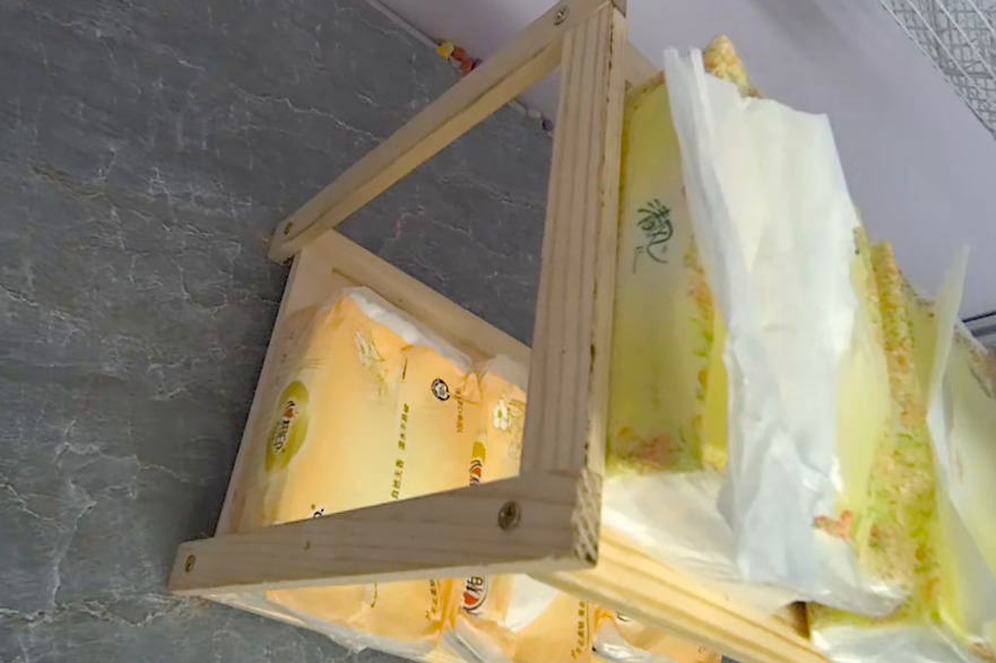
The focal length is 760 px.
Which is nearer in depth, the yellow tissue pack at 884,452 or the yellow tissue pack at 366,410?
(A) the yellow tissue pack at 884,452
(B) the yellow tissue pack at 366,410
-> A
